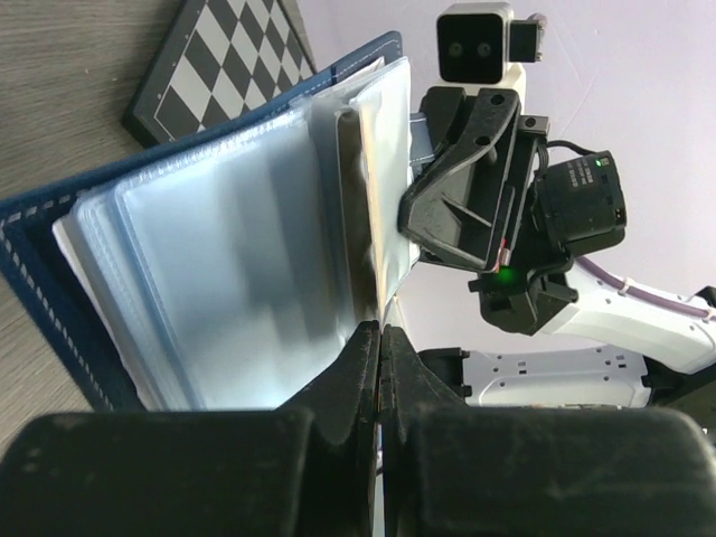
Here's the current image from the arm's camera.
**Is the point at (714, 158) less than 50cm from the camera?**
Nope

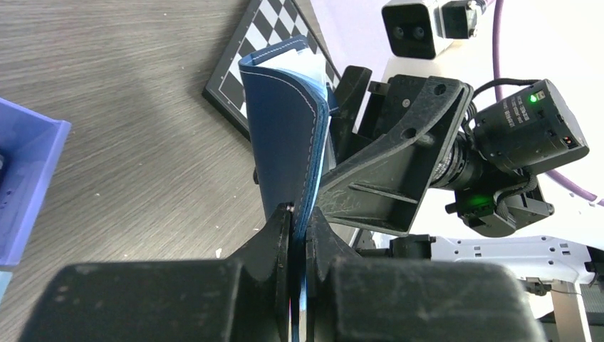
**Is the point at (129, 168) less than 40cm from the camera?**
Yep

